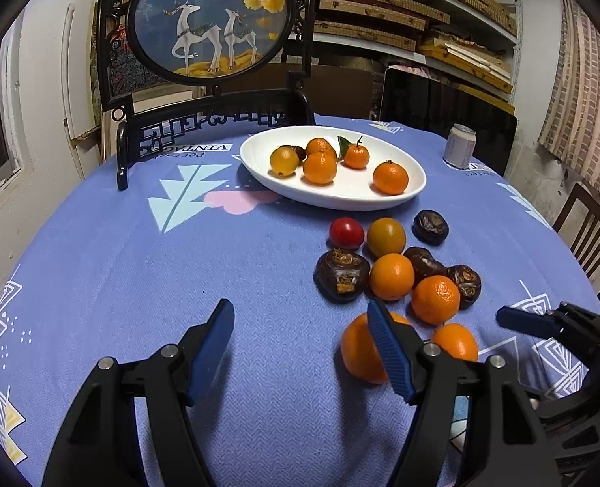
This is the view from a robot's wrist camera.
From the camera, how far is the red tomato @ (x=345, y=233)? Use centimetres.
20.6cm
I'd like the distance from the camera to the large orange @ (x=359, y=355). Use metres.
0.120m
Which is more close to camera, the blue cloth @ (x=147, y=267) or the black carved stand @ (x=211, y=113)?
the blue cloth
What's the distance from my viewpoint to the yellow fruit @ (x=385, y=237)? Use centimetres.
19.6cm
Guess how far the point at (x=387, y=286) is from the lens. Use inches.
6.5in
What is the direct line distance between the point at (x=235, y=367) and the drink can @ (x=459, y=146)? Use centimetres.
54.0cm
